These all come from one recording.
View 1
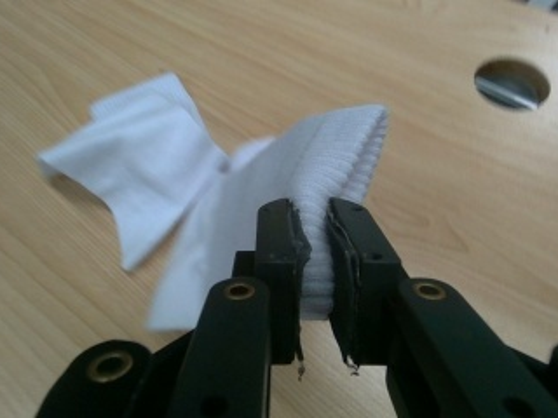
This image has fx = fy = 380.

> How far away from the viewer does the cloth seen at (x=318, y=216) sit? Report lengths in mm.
105 millimetres
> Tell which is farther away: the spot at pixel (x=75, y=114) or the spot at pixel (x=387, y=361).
the spot at pixel (x=75, y=114)
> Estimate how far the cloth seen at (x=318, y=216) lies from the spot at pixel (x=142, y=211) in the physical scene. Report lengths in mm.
162 millimetres
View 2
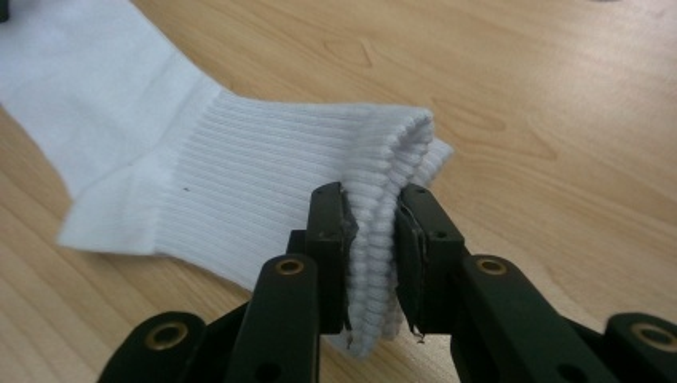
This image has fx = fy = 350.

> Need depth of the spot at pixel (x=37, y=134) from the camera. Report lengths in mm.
178 millimetres
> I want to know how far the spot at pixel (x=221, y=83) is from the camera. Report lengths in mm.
186 millimetres
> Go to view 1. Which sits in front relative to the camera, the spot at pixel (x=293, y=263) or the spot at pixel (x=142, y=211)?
the spot at pixel (x=293, y=263)
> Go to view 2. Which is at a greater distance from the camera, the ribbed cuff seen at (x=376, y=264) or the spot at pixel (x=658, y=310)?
the spot at pixel (x=658, y=310)
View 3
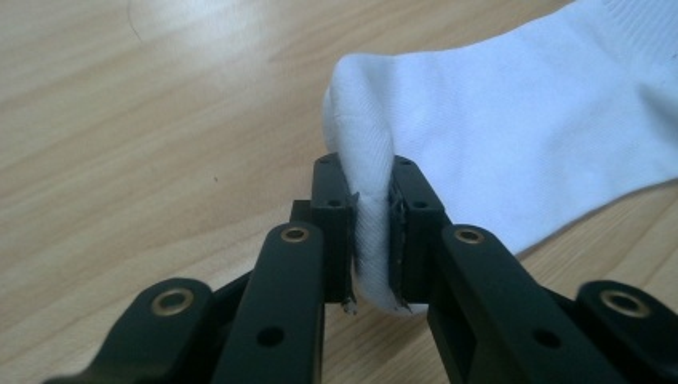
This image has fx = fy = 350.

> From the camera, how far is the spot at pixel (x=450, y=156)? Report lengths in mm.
130 millimetres
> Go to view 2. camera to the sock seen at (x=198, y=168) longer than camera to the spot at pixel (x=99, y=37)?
no
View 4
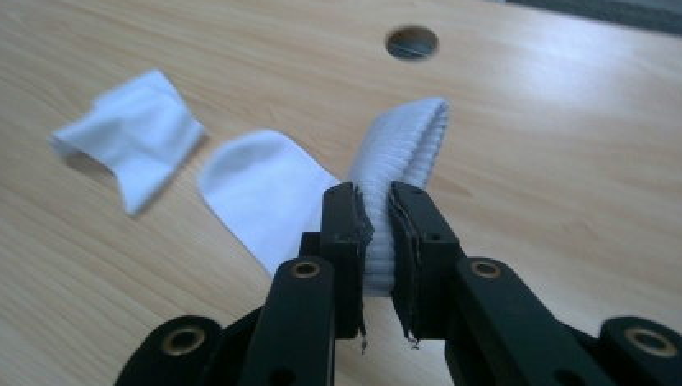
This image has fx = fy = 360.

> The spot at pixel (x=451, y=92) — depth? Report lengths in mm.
304 millimetres
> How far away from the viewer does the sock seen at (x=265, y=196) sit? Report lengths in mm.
276 millimetres
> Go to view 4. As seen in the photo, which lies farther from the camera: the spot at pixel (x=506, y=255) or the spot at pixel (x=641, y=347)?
the spot at pixel (x=506, y=255)
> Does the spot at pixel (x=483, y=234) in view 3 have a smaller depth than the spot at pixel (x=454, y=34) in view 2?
yes
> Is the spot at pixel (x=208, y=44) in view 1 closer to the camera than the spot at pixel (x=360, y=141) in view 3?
no
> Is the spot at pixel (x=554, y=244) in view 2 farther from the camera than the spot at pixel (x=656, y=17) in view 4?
no
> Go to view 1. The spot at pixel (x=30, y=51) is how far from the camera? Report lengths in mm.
320 millimetres
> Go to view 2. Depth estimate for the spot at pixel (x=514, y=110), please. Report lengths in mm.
167 millimetres
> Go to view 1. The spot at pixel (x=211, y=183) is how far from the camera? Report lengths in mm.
235 millimetres
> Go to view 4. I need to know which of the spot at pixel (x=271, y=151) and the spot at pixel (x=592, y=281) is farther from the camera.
the spot at pixel (x=271, y=151)
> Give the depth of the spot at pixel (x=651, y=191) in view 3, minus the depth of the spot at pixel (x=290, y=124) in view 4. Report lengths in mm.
-166 millimetres
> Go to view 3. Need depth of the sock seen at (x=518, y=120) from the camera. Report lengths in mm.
141 millimetres
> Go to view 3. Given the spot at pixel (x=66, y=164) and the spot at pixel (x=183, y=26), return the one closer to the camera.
the spot at pixel (x=66, y=164)
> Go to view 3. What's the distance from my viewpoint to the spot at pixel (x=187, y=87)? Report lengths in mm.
160 millimetres
